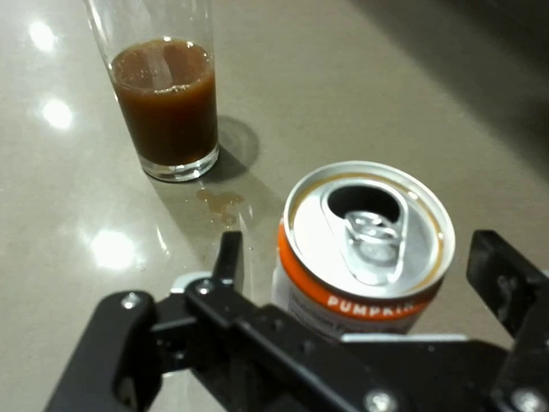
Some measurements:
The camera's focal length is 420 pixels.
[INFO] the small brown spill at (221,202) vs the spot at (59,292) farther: the small brown spill at (221,202)
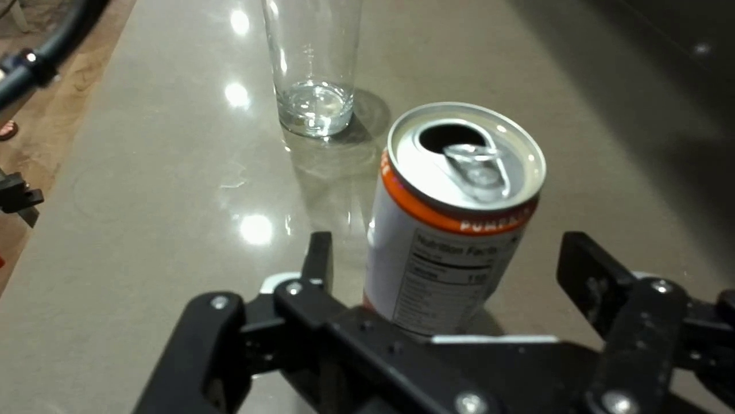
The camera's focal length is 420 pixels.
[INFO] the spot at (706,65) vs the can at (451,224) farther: the spot at (706,65)
